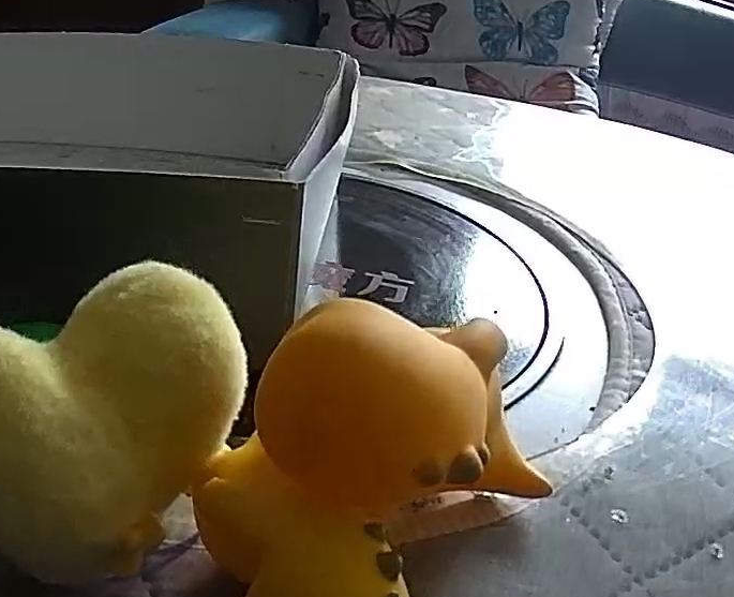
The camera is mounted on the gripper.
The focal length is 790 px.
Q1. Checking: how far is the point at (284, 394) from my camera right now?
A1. The point at (284, 394) lies at roughly 0.173 m from the camera.

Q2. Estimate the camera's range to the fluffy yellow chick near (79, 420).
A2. The fluffy yellow chick near (79, 420) sits 0.162 m from the camera.

